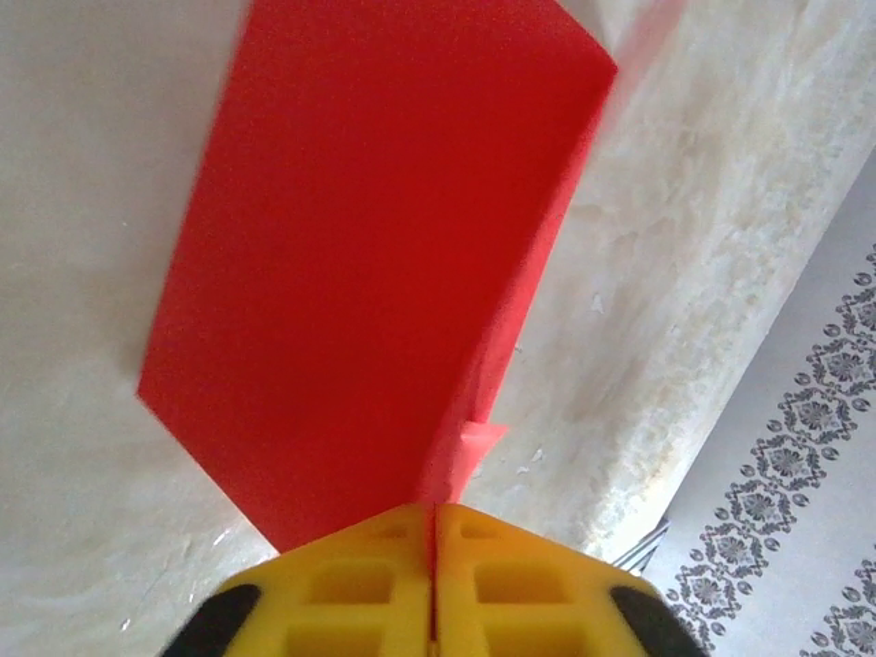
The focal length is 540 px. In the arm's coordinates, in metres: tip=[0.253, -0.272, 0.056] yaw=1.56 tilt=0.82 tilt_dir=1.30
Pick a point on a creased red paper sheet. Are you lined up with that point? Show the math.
Creased red paper sheet: pixel (393, 158)
Where the gripper would land, going straight down: (303, 416)
Offset right in the picture ≈ 0.030 m
Offset up in the picture ≈ 0.048 m
Picture right, in the arm's axes = (cos(yaw), sin(yaw)) = (cos(1.56), sin(1.56)) = (0.011, 1.000)
Picture up, in the arm's axes = (-sin(yaw), cos(yaw)) = (-1.000, 0.011)
Move = offset right * picture right + offset up * picture up = 0.030 * (0.011, 1.000) + 0.048 * (-1.000, 0.011) = (-0.048, 0.031) m
New position = tip + move = (0.253, -0.272) + (-0.048, 0.031) = (0.205, -0.241) m
Length of the move = sqrt((-0.048)^2 + 0.031^2) = 0.057 m
Lined up (within 0.02 m)? 0.057 >= 0.02, so no
